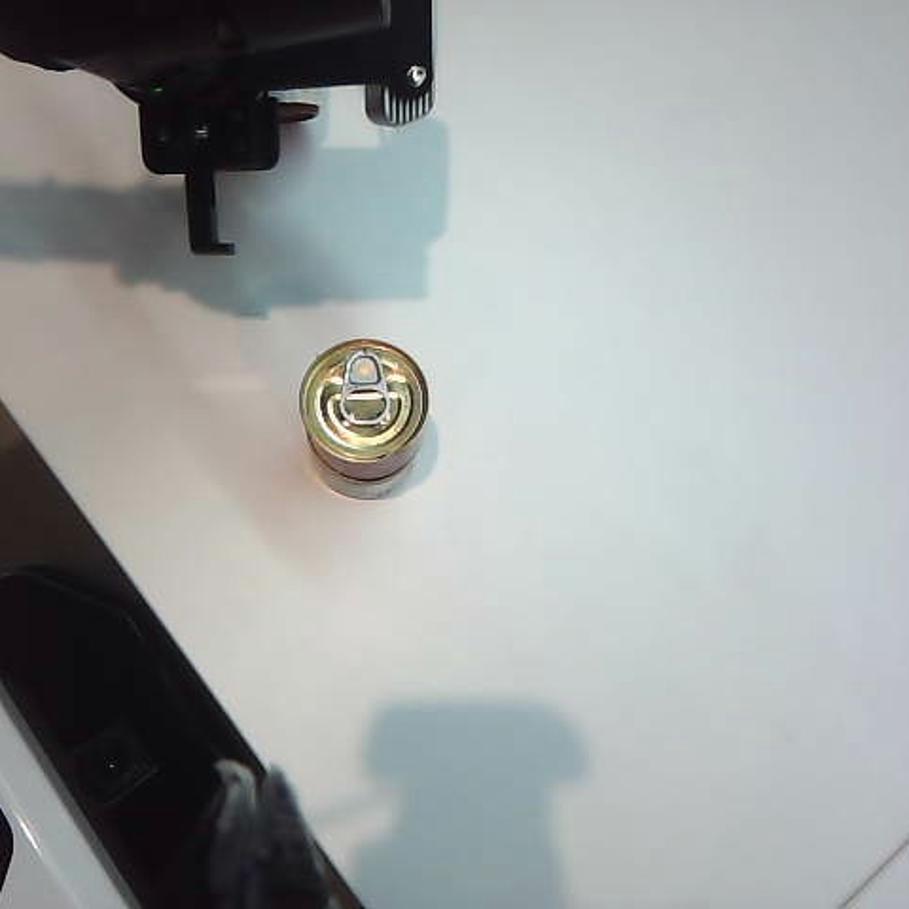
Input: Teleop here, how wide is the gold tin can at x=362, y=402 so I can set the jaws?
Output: approx. 5.1 cm
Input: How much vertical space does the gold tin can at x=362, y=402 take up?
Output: approx. 7.2 cm
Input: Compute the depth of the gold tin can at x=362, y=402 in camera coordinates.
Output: approx. 35.9 cm
